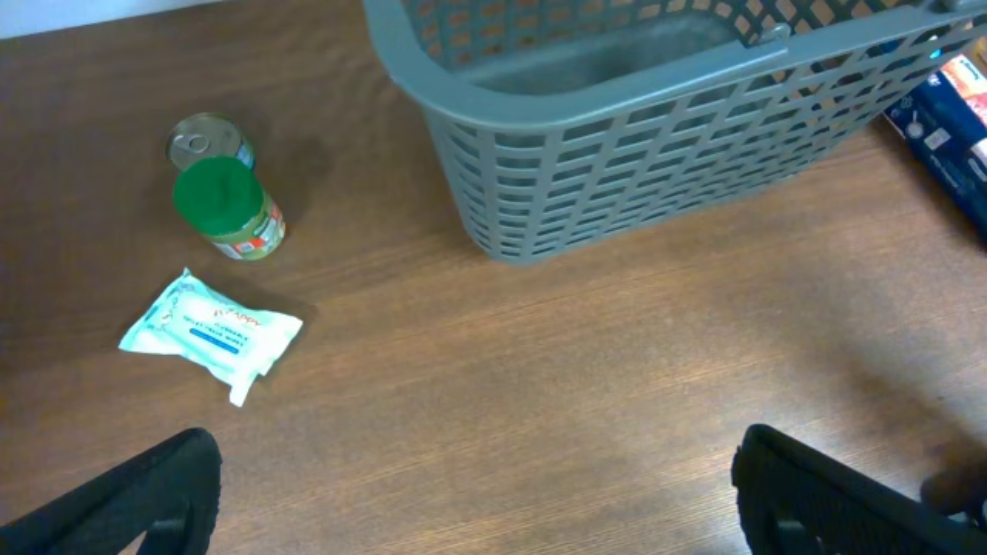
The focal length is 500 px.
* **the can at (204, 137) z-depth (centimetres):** 49
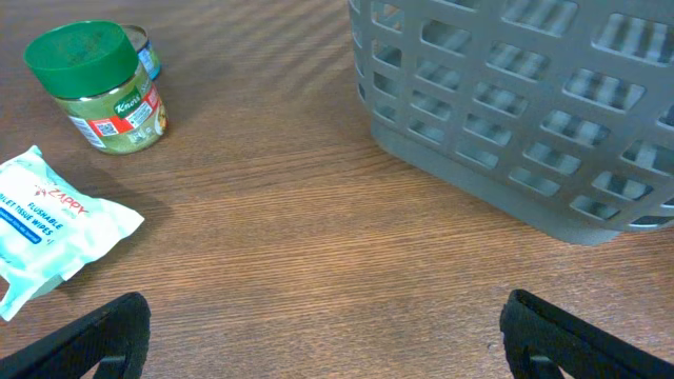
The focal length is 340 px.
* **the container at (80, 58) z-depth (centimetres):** 23
